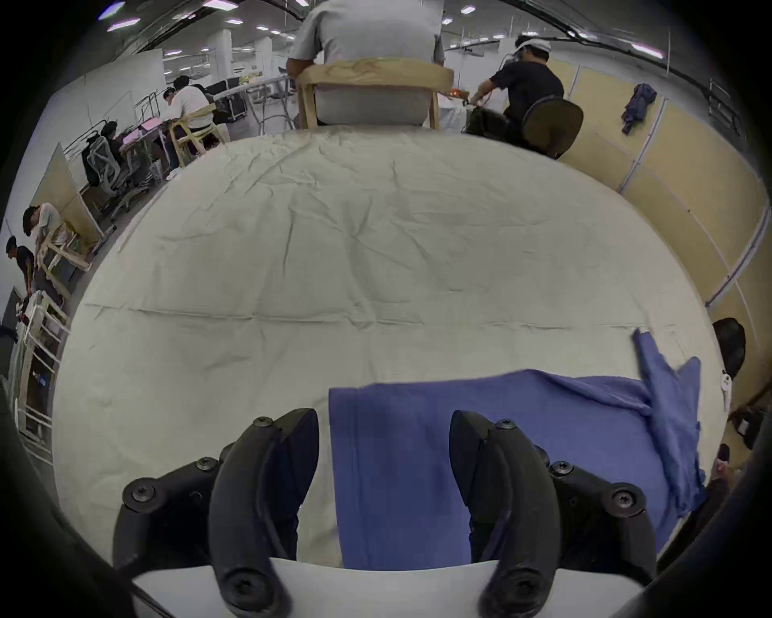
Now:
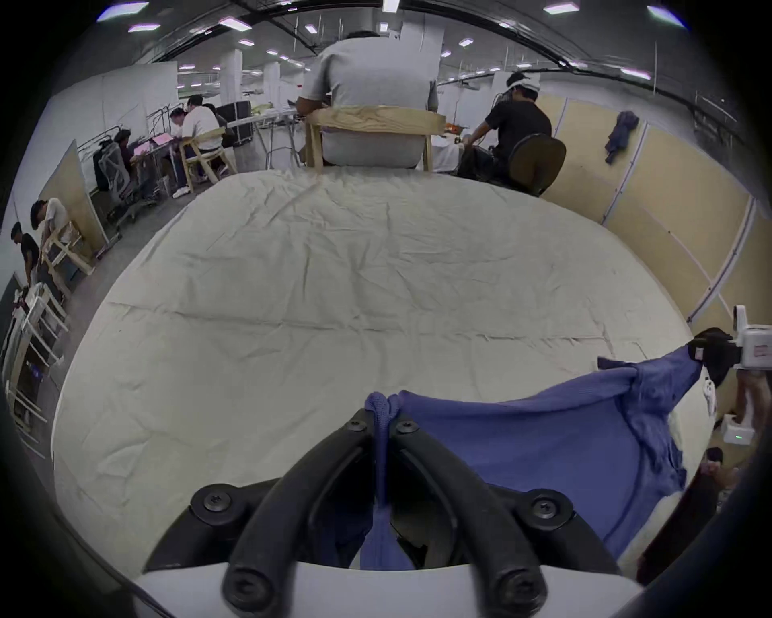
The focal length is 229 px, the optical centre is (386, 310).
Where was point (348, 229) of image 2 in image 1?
[344, 188]
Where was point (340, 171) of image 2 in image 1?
[336, 129]
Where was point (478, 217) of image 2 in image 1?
[500, 176]
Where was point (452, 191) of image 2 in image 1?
[465, 147]
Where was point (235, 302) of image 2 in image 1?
[201, 290]
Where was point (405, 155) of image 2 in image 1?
[409, 111]
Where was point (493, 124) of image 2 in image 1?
[502, 83]
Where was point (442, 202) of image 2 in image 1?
[456, 158]
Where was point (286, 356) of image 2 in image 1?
[260, 363]
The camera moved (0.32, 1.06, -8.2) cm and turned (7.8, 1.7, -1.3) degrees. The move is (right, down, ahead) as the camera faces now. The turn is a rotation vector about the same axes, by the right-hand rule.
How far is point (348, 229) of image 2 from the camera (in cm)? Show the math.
Match in image 1: (344, 188)
Lens distortion: too large to triangulate
Estimated depth ≈ 40.9 cm
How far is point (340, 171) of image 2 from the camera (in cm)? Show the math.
Match in image 1: (336, 129)
Lens distortion: too large to triangulate
Estimated depth ≈ 66.7 cm
